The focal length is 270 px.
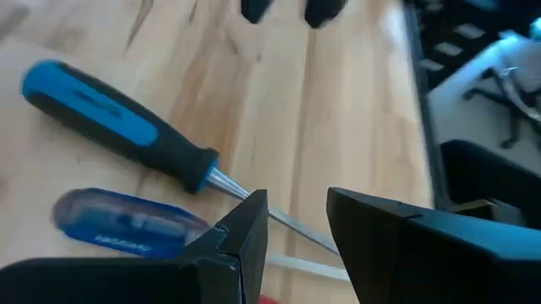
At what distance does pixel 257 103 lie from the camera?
237mm

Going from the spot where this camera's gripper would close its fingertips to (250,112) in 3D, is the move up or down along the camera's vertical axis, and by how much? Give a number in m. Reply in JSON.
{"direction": "up", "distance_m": 0.054}

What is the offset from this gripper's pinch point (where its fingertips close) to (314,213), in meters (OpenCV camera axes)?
(0.021, 0.026, 0.100)

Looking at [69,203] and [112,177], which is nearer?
[69,203]

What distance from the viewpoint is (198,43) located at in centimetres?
24.3

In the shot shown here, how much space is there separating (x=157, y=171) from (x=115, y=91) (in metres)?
0.054

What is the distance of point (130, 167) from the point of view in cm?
17.9

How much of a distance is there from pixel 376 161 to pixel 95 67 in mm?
244

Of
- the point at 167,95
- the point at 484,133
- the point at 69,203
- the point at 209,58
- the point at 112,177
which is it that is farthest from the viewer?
the point at 484,133

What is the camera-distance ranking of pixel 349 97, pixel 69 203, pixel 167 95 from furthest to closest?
pixel 349 97 > pixel 167 95 > pixel 69 203

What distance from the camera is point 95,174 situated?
17.1cm

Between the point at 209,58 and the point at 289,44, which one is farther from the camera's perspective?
the point at 289,44

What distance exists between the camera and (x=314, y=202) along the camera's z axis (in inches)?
8.41

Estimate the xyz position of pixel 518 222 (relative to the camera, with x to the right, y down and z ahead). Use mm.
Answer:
(180, 50, 199)

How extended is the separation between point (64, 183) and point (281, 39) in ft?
0.739

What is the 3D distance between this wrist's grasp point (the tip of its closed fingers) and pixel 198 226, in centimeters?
7.7

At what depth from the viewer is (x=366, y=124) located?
0.270 m

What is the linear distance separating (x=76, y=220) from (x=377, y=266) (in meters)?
0.146

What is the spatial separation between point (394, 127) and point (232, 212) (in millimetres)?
246

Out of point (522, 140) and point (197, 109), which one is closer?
point (197, 109)

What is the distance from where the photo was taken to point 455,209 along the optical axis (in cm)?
23.3

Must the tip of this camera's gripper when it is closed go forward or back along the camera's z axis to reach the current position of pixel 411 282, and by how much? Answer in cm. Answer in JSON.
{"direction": "back", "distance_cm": 5.6}

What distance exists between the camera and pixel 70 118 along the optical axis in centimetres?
15.8

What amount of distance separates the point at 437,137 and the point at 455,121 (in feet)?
5.602

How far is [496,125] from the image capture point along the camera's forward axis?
6.000 feet

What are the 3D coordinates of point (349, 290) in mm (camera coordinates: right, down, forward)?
(54, 97, 193)

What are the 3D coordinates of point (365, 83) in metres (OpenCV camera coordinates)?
(0.101, -0.078, 0.297)
